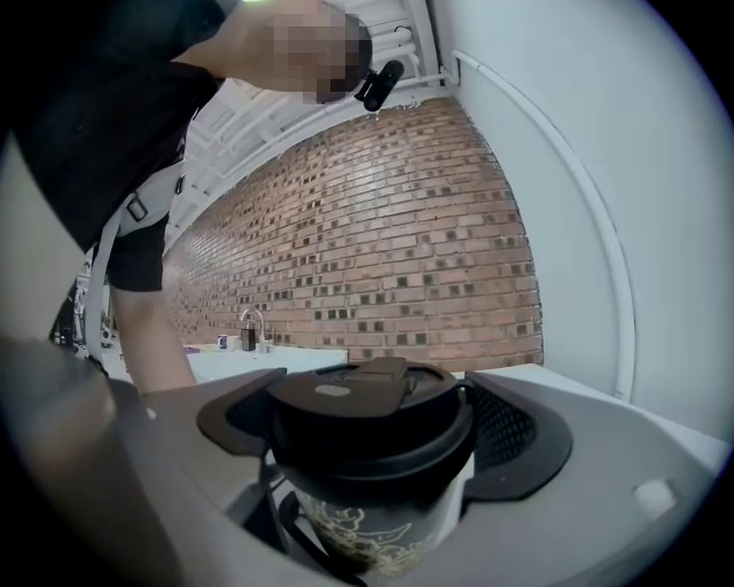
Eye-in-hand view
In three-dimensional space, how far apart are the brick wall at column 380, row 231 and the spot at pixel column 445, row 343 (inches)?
~21.9 inches

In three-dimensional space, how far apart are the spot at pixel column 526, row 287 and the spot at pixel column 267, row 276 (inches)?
~52.2 inches

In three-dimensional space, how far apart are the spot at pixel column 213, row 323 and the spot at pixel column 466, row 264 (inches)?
~72.4 inches

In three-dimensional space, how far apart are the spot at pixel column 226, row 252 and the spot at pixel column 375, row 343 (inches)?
~58.2 inches

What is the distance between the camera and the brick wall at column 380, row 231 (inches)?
The depth is 30.6 inches.

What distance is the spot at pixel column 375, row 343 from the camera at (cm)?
About 71.2 centimeters from the camera.

